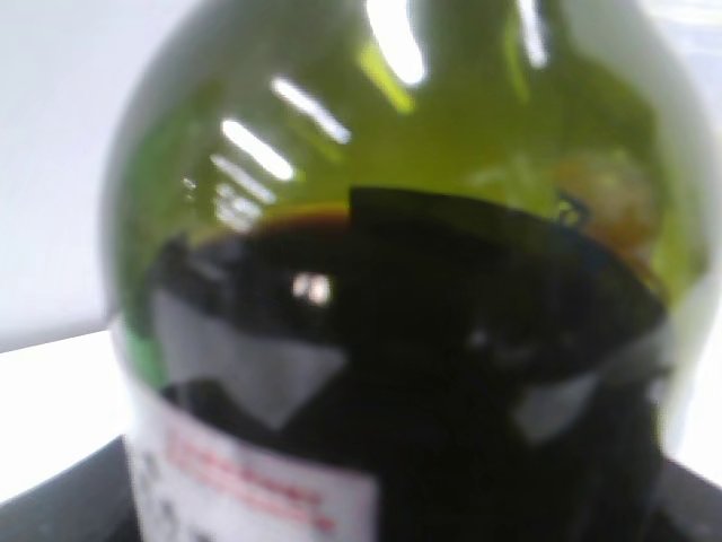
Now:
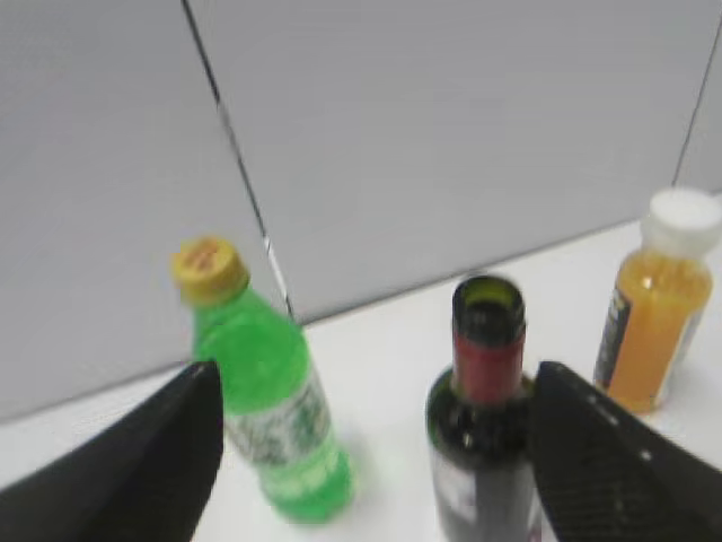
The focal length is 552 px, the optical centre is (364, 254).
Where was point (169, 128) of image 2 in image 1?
out of view
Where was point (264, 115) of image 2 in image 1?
out of view
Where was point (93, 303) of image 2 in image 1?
out of view
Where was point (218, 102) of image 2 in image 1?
out of view
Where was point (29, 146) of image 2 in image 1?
out of view
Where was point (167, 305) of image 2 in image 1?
out of view
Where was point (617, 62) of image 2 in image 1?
out of view
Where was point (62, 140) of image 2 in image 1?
out of view
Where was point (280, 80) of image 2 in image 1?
out of view
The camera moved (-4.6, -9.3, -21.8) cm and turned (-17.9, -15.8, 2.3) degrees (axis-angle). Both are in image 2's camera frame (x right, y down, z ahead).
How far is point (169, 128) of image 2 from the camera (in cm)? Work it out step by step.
In image 1: out of view, so can't triangulate
Depth ≈ 35.5 cm
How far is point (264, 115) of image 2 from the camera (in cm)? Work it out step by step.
In image 1: out of view, so can't triangulate
Depth ≈ 37.1 cm
